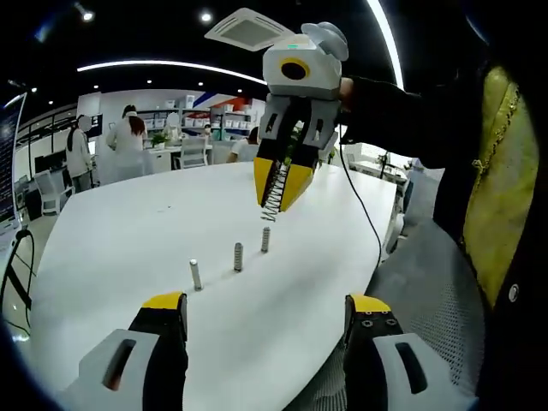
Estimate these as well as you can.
In terms of depth, which comes first from the camera: the spot at (254, 120) or the spot at (228, 171)?
a. the spot at (254, 120)
b. the spot at (228, 171)
Answer:
b
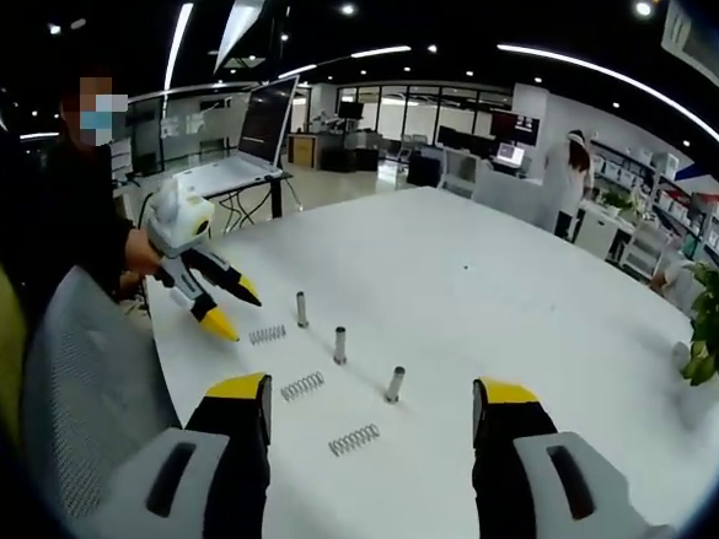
In terms of depth, which comes first from the camera: the spot at (531, 238) or the spot at (187, 97)?
a. the spot at (531, 238)
b. the spot at (187, 97)
Answer:
a
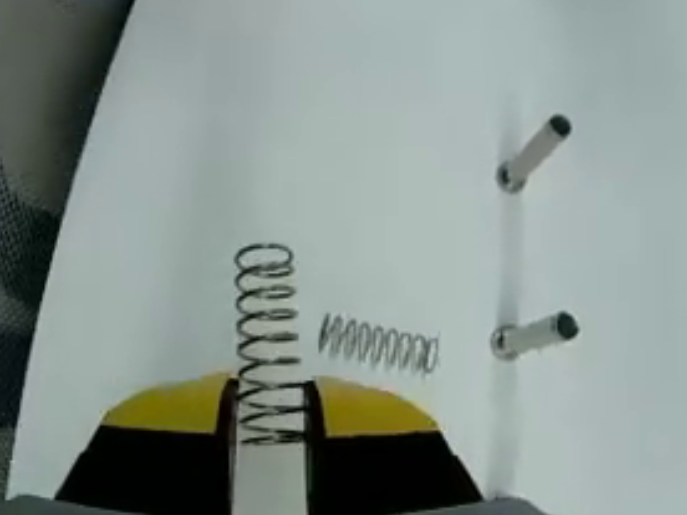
In terms of depth, which comes first from the camera: the spot at (628, 41) or the spot at (309, 207)?
a. the spot at (309, 207)
b. the spot at (628, 41)
Answer:
a
